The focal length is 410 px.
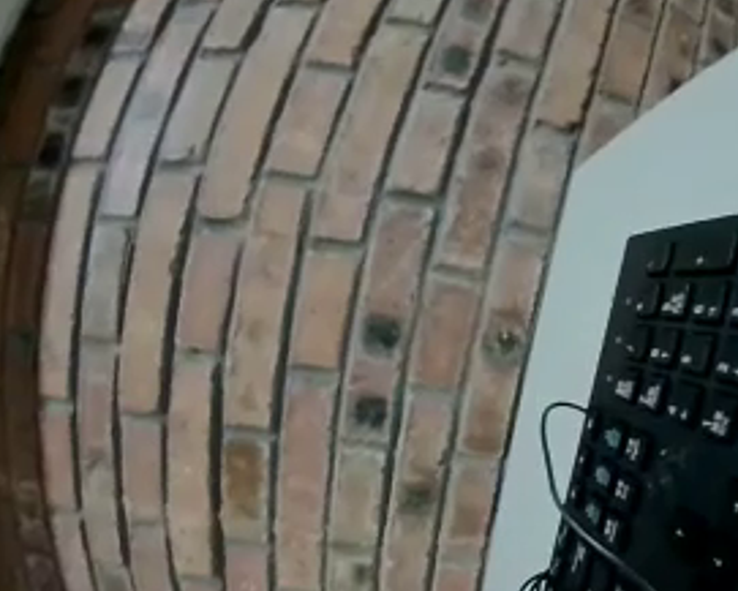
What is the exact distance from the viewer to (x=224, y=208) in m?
0.537

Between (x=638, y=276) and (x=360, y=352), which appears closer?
(x=638, y=276)

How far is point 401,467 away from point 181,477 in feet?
0.910

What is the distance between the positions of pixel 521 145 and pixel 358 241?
0.227 meters

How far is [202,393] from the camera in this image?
0.520m

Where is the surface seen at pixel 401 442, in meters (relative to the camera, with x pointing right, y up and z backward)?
(0.031, -0.171, -0.488)

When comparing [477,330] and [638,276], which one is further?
[477,330]

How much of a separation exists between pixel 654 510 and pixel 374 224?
0.442m

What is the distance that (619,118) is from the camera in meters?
0.507

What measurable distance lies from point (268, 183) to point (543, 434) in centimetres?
42.0

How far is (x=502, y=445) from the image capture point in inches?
18.67

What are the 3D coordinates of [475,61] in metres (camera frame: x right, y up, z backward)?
(0.109, 0.303, -0.531)

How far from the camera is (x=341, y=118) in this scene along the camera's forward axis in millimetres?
536

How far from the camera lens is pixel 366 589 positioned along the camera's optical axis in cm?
47.8

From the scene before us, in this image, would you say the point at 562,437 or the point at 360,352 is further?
the point at 360,352

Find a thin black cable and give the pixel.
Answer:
(633, 567)

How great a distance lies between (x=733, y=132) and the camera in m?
0.200

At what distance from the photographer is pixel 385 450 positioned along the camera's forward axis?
490 millimetres
